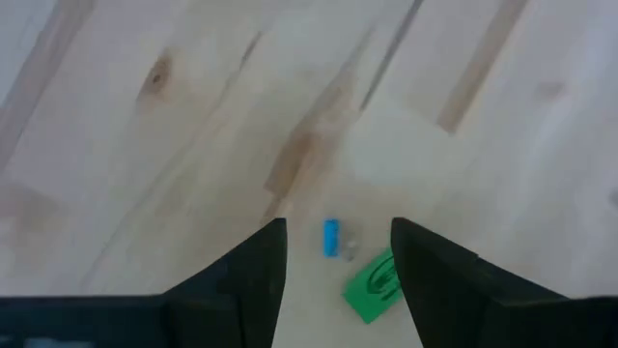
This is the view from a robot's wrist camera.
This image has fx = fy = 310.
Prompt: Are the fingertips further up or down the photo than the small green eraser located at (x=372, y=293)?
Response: up

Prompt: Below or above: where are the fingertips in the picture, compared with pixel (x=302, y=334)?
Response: above

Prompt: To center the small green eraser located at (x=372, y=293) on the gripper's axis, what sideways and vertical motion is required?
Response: right by 0.7 in, down by 1.7 in

